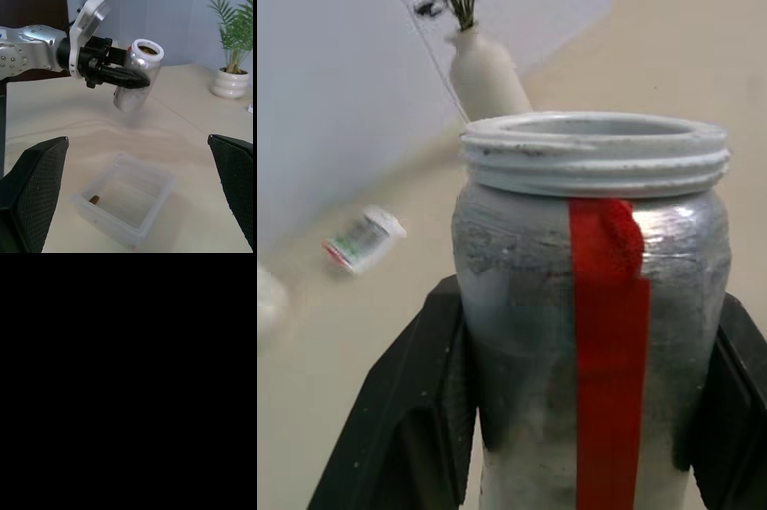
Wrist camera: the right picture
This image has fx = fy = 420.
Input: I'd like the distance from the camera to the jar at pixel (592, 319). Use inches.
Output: approx. 2.3 inches
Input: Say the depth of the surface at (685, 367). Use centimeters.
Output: approx. 6.1 centimeters
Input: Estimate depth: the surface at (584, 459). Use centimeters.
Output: approx. 6.4 centimeters
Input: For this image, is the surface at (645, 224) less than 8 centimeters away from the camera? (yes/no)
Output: yes
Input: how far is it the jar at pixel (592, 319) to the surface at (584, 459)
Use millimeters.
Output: approx. 24 millimeters
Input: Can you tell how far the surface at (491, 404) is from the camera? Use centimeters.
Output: approx. 7.0 centimeters
